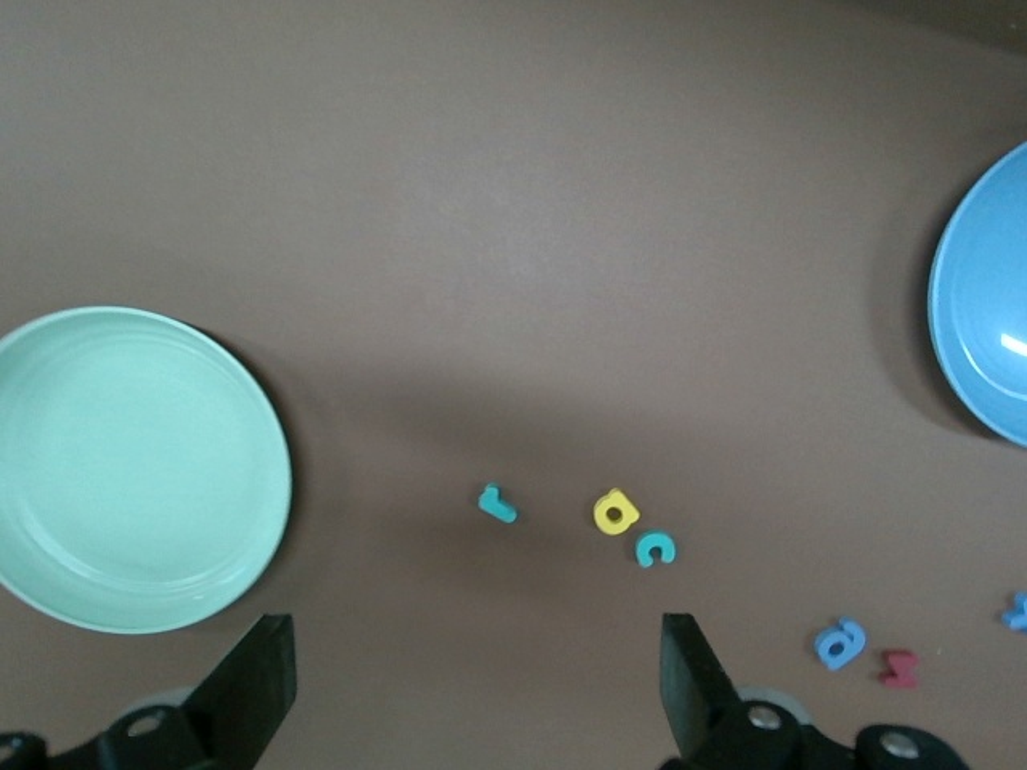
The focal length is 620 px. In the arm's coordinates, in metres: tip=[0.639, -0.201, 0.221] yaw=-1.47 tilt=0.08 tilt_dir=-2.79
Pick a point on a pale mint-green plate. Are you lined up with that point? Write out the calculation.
Pale mint-green plate: at (148, 480)
Going straight down, the gripper lands at: (494, 431)
Error right in the picture ≈ -0.217 m
Error up in the picture ≈ -0.026 m
Picture right, in the arm's axes = (cos(yaw), sin(yaw)) = (cos(-1.47), sin(-1.47)) = (0.101, -0.995)
Picture up, in the arm's axes = (-sin(yaw), cos(yaw)) = (0.995, 0.101)
Move = error right * picture right + error up * picture up = -0.217 * (0.101, -0.995) + (-0.026) * (0.995, 0.101) = (-0.048, 0.213) m
New position = tip + move = (0.639, -0.201) + (-0.048, 0.213) = (0.591, 0.012) m
Length of the move = sqrt((-0.048)^2 + 0.213^2) = 0.218 m
Lined up (within 0.02 m)? 0.218 >= 0.02, so no
